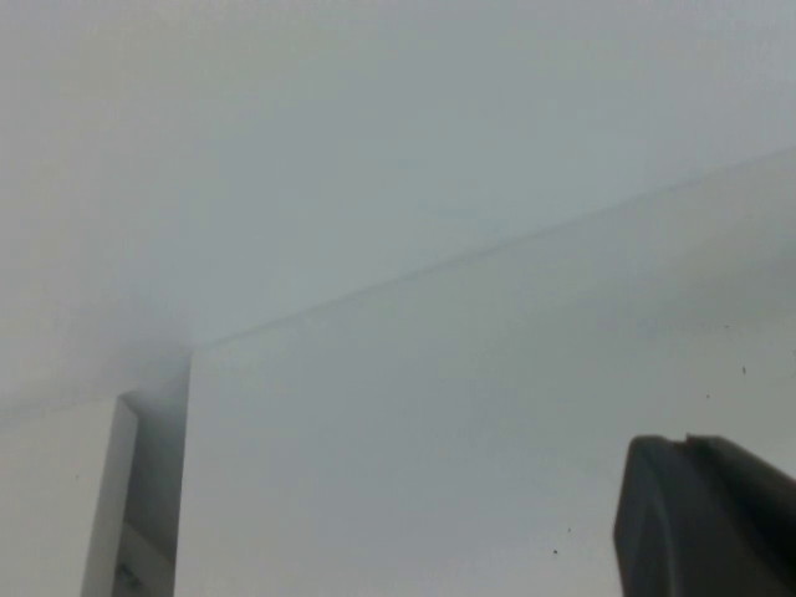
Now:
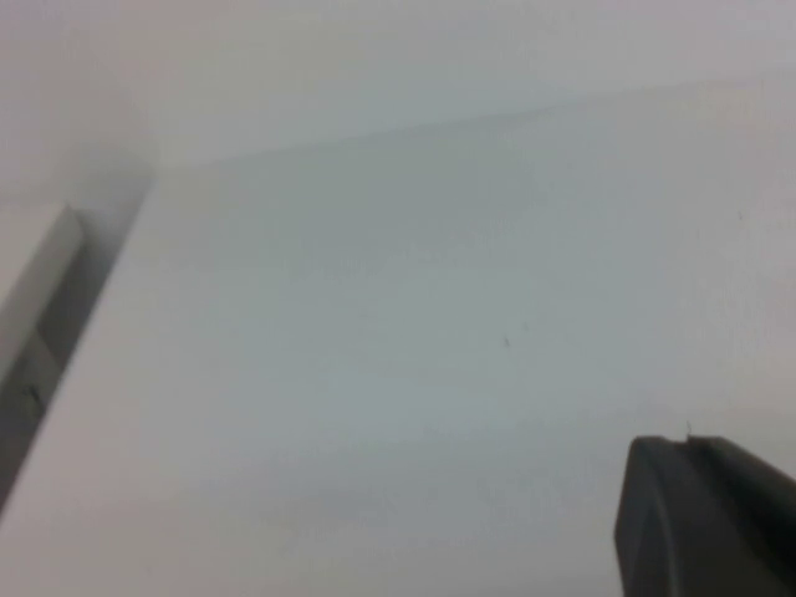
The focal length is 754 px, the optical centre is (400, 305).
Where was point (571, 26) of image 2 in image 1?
[554, 172]
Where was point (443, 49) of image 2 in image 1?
[437, 213]
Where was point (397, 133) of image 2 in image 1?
[405, 283]
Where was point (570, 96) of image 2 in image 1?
[562, 225]
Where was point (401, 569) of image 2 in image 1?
out of view
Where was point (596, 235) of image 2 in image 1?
[618, 410]
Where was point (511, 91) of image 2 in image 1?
[507, 232]
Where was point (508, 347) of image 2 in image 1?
[563, 564]
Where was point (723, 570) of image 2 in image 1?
on the gripper
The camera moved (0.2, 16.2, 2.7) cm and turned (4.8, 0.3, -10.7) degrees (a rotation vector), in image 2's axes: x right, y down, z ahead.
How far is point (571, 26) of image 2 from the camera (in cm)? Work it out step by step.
In image 1: (554, 172)
Lens distortion: small
Corrected for the turn = (554, 172) rotated by (-4.8, -0.3, 10.7) degrees = (564, 266)
Disparity in y = 266 - 26 = 240 px
Pixels from centre = 266 - 305 = -39 px
Depth = (focal length * move down - pixels from centre * move ahead) / disparity = (754 * 16.2 - (-39) * 2.7) / 240 = (12214.8 - (-105.3)) / 240 = 12320.1 / 240 = 51.3 cm
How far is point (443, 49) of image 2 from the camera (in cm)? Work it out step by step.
In image 1: (437, 213)
Lens distortion: small
Corrected for the turn = (437, 213) rotated by (-4.8, -0.3, 10.7) degrees = (443, 284)
Disparity in y = 284 - 49 = 235 px
Pixels from centre = 284 - 305 = -21 px
Depth = (focal length * move down - pixels from centre * move ahead) / disparity = (754 * 16.2 - (-21) * 2.7) / 235 = (12214.8 - (-56.7)) / 235 = 12271.5 / 235 = 52.2 cm
